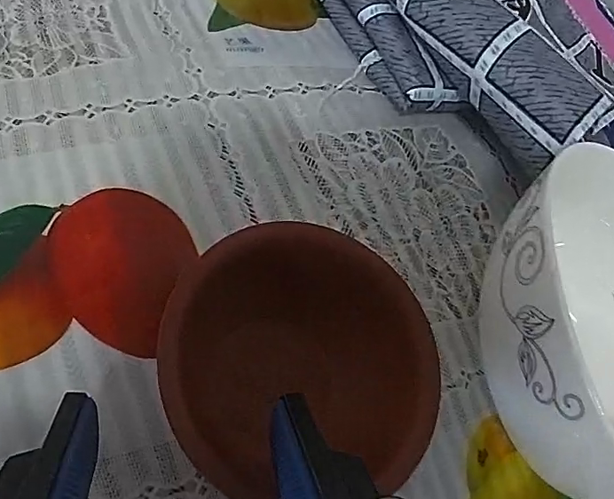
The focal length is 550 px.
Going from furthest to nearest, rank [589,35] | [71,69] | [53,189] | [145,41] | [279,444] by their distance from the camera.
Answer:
[589,35], [145,41], [71,69], [53,189], [279,444]

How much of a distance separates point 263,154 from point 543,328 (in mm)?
107

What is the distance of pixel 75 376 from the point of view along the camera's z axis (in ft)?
0.418

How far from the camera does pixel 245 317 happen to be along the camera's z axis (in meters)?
0.138

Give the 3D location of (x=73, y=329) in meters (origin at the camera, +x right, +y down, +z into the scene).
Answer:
(-0.061, 0.021, 0.133)

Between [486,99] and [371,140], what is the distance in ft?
0.159

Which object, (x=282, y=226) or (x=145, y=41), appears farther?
(x=145, y=41)

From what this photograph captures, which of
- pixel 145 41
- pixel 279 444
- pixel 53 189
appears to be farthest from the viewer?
pixel 145 41

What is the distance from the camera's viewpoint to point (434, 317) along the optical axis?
7.18 inches

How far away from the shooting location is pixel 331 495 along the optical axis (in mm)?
82

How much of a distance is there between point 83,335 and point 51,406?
0.021 metres

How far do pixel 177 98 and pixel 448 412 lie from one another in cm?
14.0

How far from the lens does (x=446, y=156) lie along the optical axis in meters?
0.220

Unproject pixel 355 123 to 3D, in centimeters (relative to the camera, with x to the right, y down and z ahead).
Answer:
(2.0, -4.8, 20.9)

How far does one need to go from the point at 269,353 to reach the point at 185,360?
28 millimetres

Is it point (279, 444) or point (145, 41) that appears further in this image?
point (145, 41)

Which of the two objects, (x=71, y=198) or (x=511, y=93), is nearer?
(x=71, y=198)

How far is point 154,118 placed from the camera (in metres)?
0.175

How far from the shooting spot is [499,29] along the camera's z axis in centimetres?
18.5

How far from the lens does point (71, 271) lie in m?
0.139

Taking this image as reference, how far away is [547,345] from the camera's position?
0.421 feet

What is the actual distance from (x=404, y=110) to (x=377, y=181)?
0.040m

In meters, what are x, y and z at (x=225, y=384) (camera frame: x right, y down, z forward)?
(-0.020, 0.033, 0.132)
